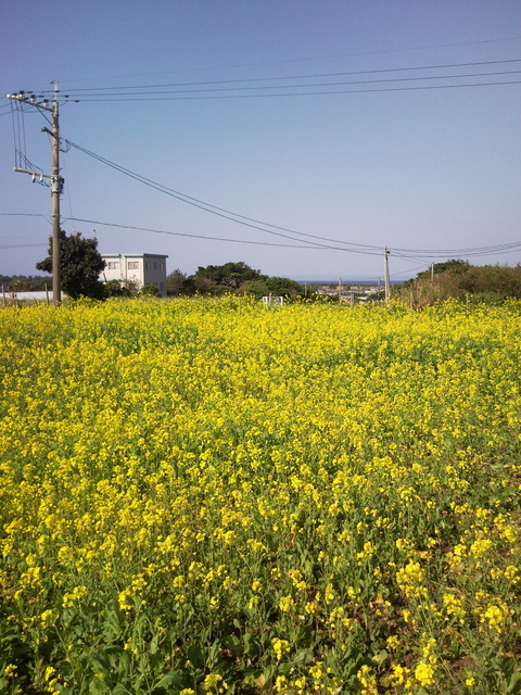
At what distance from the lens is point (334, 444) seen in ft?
20.3

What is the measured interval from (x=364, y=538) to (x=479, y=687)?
151cm

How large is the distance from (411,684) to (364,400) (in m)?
5.41

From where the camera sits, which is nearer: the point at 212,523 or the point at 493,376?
the point at 212,523

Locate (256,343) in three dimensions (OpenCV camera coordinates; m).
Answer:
(-0.08, -0.08, 12.14)

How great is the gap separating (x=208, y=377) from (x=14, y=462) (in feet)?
14.1

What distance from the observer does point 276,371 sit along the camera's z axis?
31.9 feet

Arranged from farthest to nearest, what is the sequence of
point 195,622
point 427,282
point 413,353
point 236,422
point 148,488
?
point 427,282 → point 413,353 → point 236,422 → point 148,488 → point 195,622

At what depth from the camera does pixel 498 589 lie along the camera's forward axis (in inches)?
140

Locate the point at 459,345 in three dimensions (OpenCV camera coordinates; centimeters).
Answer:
(414, -3, 1154)

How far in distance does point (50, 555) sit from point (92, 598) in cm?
86

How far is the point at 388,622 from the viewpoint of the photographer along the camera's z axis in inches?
138

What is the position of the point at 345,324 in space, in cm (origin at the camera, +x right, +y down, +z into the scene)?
(228, -62, 1484)

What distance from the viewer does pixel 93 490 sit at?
5238mm

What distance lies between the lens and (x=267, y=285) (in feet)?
154

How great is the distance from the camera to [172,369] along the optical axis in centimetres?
988

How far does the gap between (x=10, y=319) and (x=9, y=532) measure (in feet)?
44.2

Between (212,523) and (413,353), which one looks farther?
(413,353)

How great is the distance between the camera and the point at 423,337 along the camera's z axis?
1230 centimetres

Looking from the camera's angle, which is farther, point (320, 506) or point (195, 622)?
point (320, 506)

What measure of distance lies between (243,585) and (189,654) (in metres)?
0.63

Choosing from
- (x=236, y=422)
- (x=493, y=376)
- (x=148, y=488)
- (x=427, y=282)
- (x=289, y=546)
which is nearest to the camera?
(x=289, y=546)

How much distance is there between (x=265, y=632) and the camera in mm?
3342
